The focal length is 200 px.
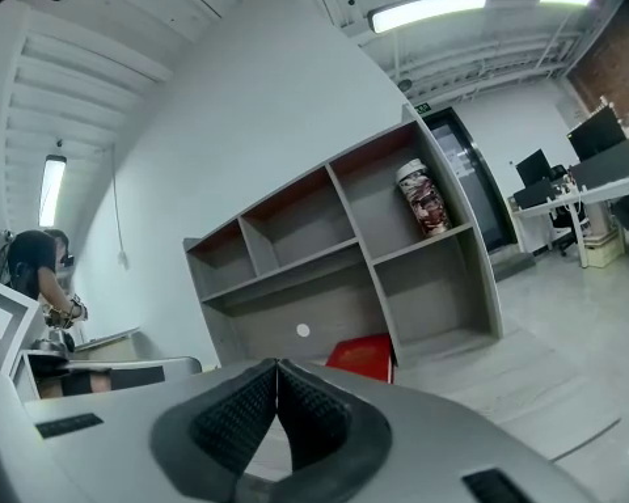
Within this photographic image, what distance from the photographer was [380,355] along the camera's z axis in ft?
1.423

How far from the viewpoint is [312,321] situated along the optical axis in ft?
2.130

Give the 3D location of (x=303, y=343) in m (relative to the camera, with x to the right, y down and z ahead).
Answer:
(-0.033, 0.328, 0.662)

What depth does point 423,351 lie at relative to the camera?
17.88 inches

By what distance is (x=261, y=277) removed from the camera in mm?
549

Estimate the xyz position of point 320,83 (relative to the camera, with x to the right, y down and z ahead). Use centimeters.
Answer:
(4.3, -63.1, 62.7)

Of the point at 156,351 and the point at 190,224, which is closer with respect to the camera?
the point at 190,224

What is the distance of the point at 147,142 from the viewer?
98.7 centimetres

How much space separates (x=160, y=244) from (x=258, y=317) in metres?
0.753

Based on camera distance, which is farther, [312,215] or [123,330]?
[123,330]

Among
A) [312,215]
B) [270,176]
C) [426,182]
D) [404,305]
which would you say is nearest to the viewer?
[426,182]

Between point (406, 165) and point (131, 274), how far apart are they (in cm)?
168.7

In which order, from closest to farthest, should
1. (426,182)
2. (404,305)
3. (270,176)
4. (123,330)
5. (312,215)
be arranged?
1. (426,182)
2. (404,305)
3. (312,215)
4. (270,176)
5. (123,330)

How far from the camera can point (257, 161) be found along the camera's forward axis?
0.710 m

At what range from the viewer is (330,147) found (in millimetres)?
624

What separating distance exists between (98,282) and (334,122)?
257.1 centimetres

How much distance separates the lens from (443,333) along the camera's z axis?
50.1cm

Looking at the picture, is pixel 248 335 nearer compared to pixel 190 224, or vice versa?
pixel 248 335

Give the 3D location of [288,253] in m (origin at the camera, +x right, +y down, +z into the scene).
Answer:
(-0.086, 0.007, 0.667)

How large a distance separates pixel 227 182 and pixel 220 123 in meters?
0.319

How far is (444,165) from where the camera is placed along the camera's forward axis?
397 mm

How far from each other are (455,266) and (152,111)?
193.6cm

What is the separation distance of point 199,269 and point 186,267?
0.235m
